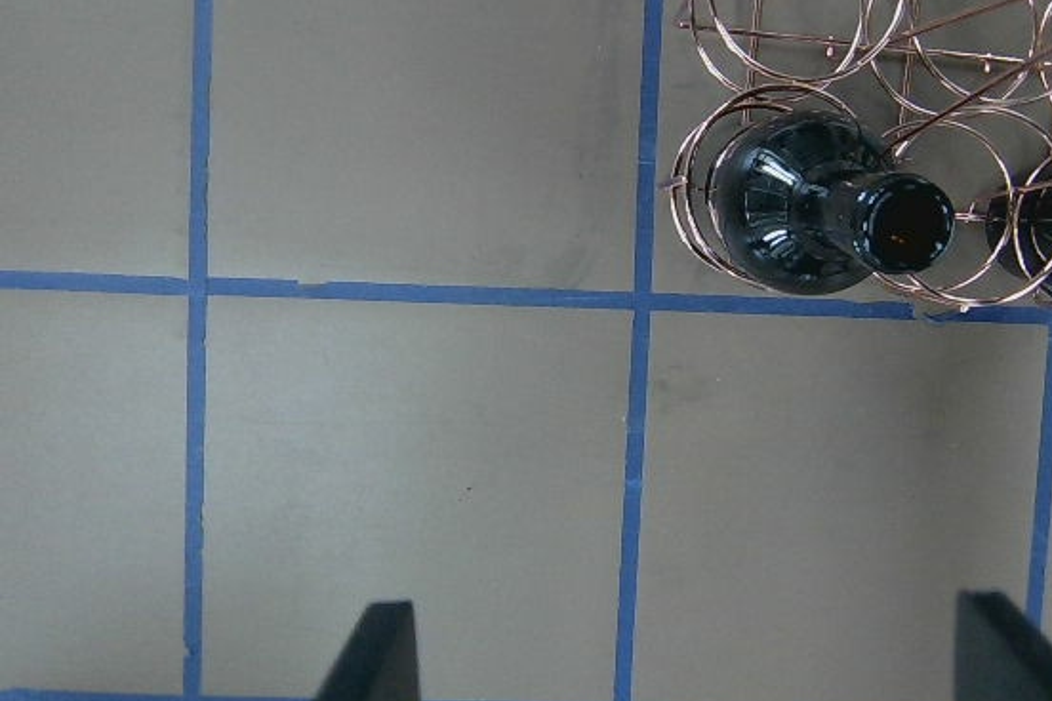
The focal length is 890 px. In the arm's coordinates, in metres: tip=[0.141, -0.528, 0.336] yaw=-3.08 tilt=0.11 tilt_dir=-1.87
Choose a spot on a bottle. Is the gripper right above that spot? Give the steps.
Bottle: pixel (810, 208)
Going straight down, the gripper lands at: (614, 388)
Offset right in the image ≈ 0.062 m
Offset up in the image ≈ 0.083 m
Image right, in the arm's axes = (cos(yaw), sin(yaw)) = (cos(-3.08), sin(-3.08)) = (-0.998, -0.062)
Image up, in the arm's axes = (-sin(yaw), cos(yaw)) = (0.062, -0.998)
Move = offset right × image right + offset up × image up = 0.062 × (-0.998, -0.062) + 0.083 × (0.062, -0.998) = (-0.057, -0.087) m
Target = tip + move = (0.141, -0.528) + (-0.057, -0.087) = (0.084, -0.615) m
Distance to move = √((-0.057)² + (-0.087)²) = 0.104 m
Lined up (within 0.02 m)? 0.104 ≥ 0.02, so no
